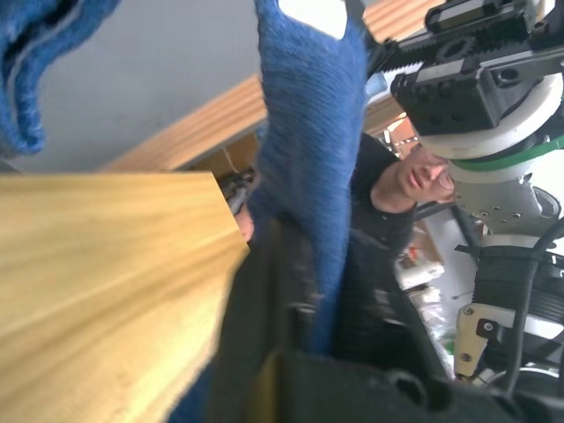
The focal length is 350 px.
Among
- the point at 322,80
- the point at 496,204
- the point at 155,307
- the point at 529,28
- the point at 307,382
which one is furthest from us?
the point at 155,307

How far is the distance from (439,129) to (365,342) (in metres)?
0.13

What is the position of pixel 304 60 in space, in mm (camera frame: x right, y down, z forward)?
(5, -32, 73)

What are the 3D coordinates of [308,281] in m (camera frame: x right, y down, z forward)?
(0.005, 0.014, 0.066)

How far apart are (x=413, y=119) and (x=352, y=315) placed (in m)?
0.12

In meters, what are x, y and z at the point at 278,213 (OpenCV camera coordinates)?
(-0.001, 0.001, 0.084)

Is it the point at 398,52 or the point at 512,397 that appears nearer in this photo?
the point at 512,397

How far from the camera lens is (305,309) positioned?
0.210 feet

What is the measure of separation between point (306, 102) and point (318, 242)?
0.098 ft

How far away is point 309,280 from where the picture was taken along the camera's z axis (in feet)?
0.22

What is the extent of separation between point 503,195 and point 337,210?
16.4 centimetres

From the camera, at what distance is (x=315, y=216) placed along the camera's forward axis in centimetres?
7.5

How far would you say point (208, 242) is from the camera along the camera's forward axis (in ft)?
1.55

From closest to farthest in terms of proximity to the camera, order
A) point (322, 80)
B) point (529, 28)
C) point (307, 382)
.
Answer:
point (307, 382)
point (322, 80)
point (529, 28)

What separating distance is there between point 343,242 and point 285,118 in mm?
30

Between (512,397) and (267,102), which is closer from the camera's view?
(512,397)

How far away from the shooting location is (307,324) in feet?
0.21

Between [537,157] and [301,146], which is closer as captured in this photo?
[301,146]

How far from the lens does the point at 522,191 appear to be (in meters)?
0.19

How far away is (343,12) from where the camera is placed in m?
0.08

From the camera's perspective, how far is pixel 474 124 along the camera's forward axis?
0.15m

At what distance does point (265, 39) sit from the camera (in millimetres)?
75
